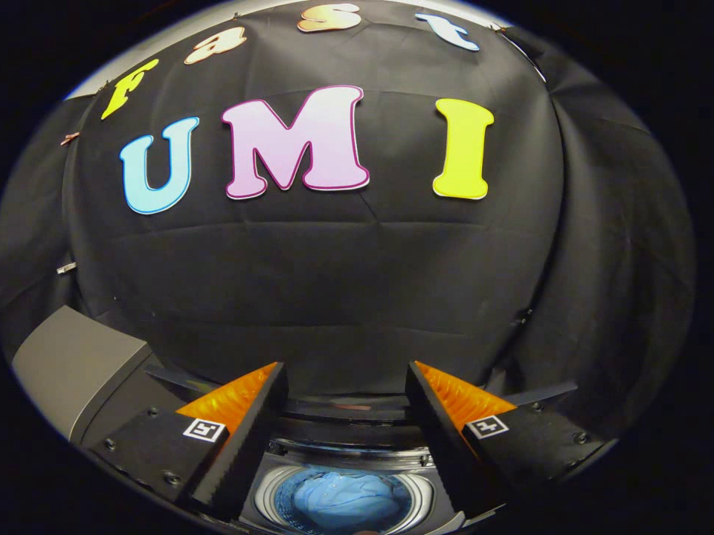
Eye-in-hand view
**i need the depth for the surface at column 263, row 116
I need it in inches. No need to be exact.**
18 inches.

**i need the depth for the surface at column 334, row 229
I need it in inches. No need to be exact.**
24 inches.

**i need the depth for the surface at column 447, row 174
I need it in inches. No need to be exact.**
22 inches.

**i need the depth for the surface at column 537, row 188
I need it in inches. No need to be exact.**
23 inches.

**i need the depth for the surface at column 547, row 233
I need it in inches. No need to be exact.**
25 inches.

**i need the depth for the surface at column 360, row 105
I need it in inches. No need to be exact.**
18 inches.

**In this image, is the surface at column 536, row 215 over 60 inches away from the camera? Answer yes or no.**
No.

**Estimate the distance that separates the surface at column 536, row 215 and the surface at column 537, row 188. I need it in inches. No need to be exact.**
4 inches.

